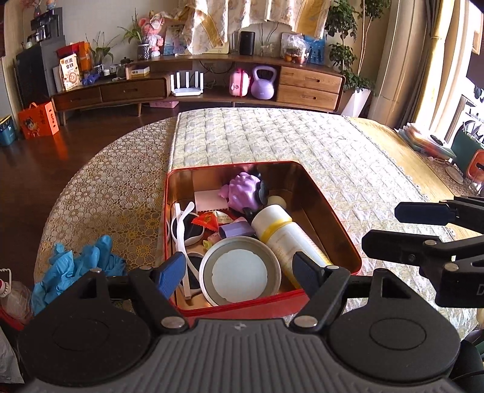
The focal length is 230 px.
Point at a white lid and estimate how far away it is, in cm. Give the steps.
Pixel: (271, 214)
Opposite edges: (255, 231), (284, 210)
Span in the image = sqrt((284 - 255)**2 + (231 - 210)**2) = 36 px
Actual span ~ 4.0 cm
Depth = focal length * actual span / span in the image = 230 * 4.0 / 36 = 25.6 cm
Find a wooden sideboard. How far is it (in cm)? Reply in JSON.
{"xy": [308, 86], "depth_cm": 149.1}
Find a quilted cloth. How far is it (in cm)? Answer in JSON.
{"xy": [362, 183], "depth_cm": 38.9}
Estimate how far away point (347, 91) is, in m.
1.502
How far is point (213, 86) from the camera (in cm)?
173.3
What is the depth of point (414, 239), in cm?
9.4
